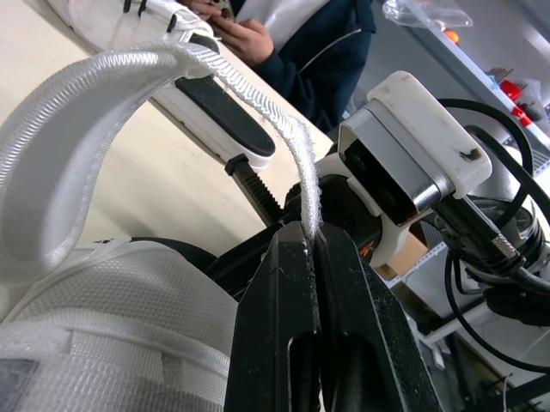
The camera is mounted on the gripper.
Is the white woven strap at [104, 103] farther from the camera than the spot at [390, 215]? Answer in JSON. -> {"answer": false}
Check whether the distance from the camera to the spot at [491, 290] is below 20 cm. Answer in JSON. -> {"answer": false}
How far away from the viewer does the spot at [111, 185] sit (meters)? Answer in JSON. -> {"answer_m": 0.211}
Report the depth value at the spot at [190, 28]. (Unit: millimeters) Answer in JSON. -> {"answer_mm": 304}
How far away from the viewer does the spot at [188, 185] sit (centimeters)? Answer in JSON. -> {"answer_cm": 26.6}
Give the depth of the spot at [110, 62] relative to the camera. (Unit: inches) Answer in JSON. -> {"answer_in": 2.7}
